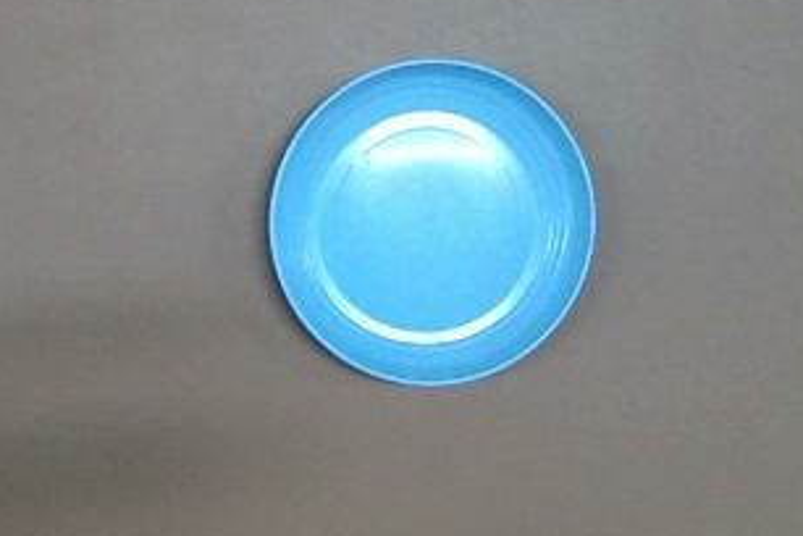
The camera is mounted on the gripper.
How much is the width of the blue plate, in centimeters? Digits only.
19.6
